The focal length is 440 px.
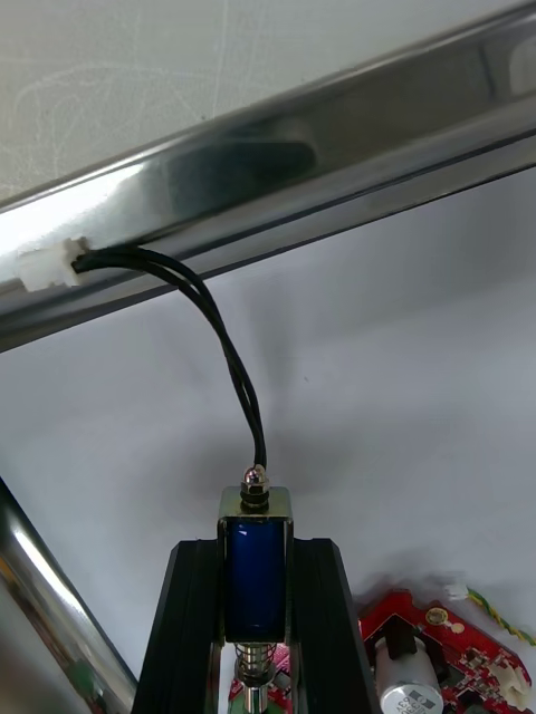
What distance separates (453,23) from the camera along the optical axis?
0.083 m

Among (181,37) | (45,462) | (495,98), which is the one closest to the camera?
(495,98)

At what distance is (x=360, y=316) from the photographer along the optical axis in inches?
3.93

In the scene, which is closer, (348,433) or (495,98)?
(495,98)

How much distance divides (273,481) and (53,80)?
0.333 feet

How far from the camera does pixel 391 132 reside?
0.061 meters

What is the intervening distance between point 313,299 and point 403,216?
0.026 metres

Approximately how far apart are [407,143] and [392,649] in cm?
12.6

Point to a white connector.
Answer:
(46, 269)

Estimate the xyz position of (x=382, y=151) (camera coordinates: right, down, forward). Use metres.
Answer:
(0.018, -0.028, 0.062)

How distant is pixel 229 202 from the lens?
2.51 inches

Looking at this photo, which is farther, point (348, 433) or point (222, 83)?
point (348, 433)

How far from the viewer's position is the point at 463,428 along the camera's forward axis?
0.362ft

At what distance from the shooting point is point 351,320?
100mm

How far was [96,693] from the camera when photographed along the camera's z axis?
0.133 m

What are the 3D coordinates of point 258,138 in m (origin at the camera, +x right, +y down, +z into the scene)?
(0.000, -0.029, 0.061)

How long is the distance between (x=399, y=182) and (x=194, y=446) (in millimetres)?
76

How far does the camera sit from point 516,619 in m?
0.133
